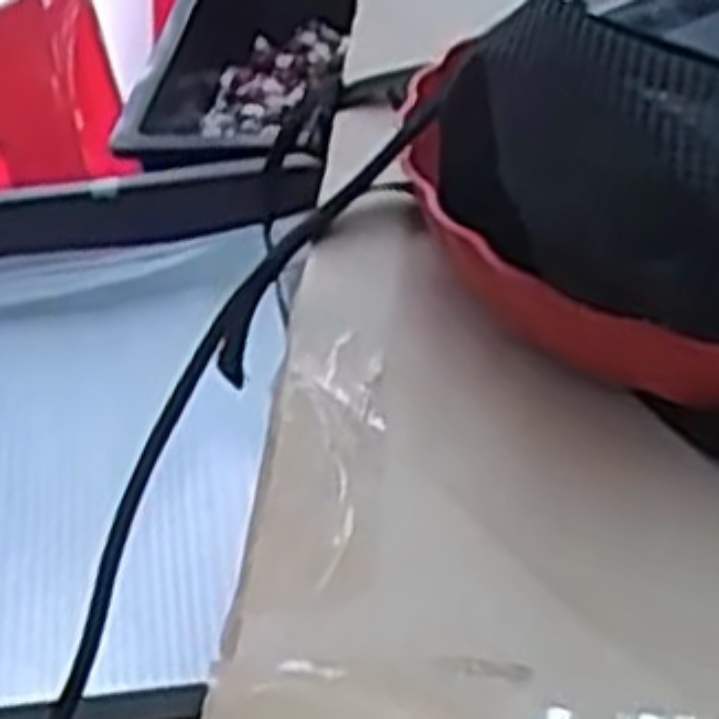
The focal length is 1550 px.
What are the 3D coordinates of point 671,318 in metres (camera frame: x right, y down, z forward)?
(0.084, -0.011, 0.430)

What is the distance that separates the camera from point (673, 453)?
47.0 cm

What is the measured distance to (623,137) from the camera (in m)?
0.419

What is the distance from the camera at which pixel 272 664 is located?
40.6 cm

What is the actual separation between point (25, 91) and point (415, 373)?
99.5 centimetres

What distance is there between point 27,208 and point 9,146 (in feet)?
1.580

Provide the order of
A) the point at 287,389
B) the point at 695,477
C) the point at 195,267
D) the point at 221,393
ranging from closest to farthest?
the point at 695,477 → the point at 287,389 → the point at 221,393 → the point at 195,267

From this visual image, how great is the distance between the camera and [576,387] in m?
0.494

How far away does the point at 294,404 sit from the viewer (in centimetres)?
49.9

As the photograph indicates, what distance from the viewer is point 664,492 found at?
45.7 centimetres

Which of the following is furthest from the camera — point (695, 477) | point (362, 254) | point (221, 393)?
point (221, 393)

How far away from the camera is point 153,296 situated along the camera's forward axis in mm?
923

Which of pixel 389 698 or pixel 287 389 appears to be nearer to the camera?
pixel 389 698

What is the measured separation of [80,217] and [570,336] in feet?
1.764

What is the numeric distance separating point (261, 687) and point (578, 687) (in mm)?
80

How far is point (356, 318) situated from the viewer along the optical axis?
0.522 meters

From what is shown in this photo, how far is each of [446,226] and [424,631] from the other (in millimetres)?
131

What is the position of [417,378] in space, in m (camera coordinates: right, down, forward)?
(0.019, 0.006, 0.503)

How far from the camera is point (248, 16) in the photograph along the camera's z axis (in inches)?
46.96

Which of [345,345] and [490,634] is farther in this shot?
[345,345]

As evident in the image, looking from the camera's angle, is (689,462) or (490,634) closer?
(490,634)

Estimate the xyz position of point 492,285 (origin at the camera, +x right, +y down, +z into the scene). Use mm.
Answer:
(40, -22, 472)

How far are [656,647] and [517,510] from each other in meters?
0.061
